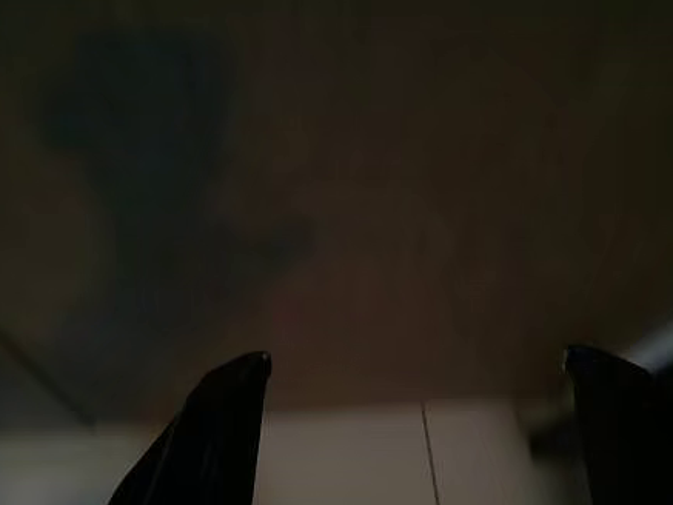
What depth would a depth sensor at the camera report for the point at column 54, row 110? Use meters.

~0.267 m.

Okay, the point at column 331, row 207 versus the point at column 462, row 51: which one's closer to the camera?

The point at column 462, row 51.

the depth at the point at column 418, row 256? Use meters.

~0.415 m.

